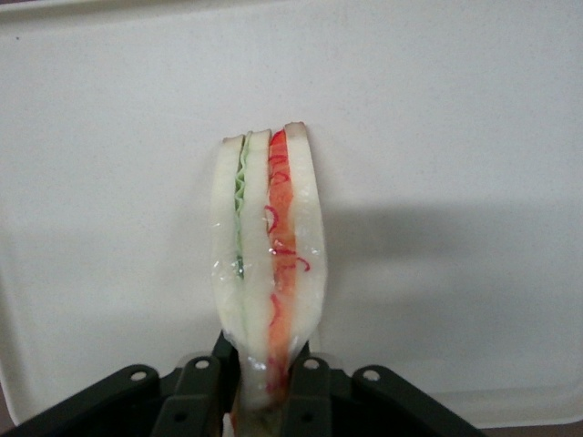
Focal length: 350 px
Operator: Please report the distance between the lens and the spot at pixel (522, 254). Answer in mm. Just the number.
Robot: 206
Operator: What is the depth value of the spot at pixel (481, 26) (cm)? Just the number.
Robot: 18.3
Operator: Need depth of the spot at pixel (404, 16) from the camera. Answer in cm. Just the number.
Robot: 18.4
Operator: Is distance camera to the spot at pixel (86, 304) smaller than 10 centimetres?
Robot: No.
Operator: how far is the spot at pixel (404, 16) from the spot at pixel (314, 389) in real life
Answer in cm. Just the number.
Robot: 18.4
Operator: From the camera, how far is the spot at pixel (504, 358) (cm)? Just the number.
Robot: 21.9
